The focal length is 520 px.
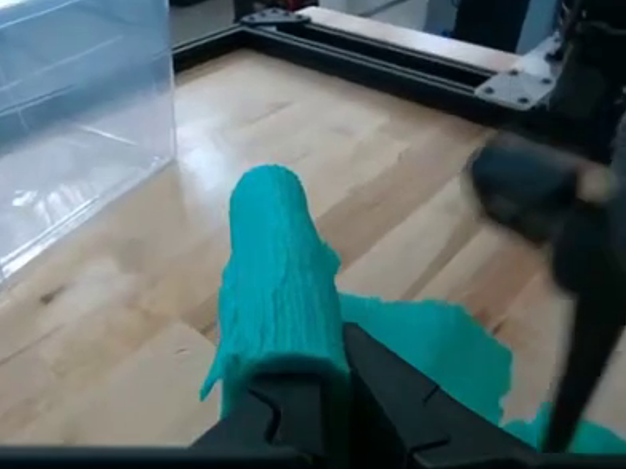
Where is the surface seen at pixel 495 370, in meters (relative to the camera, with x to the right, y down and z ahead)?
(0.089, 0.067, 0.259)

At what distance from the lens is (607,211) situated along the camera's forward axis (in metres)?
0.162

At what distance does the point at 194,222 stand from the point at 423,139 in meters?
0.211

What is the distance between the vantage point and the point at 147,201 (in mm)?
361

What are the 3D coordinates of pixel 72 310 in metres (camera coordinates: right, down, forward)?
(-0.134, 0.042, 0.277)

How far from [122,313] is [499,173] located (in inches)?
8.09

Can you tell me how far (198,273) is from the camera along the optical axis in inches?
12.04

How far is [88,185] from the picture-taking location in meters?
0.331

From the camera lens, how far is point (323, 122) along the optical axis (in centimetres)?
46.4

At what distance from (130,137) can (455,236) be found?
22.9 centimetres

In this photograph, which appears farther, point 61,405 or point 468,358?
point 468,358

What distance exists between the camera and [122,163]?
35.4 centimetres

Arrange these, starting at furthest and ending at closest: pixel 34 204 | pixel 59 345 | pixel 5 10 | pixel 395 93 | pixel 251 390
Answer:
pixel 395 93 → pixel 34 204 → pixel 59 345 → pixel 5 10 → pixel 251 390

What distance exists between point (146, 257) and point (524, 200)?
0.224 meters

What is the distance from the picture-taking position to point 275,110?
0.480 meters

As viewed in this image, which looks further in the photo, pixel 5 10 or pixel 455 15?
pixel 455 15

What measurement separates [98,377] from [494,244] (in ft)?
0.812

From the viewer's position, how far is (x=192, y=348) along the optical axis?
10.25 inches

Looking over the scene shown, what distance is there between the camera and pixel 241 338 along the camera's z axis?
85 mm

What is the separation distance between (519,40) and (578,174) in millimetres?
2024

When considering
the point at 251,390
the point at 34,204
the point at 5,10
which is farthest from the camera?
the point at 34,204

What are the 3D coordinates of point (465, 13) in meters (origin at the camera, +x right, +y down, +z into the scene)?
(0.588, -0.859, 2.101)

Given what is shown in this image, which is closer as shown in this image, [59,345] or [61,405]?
[61,405]
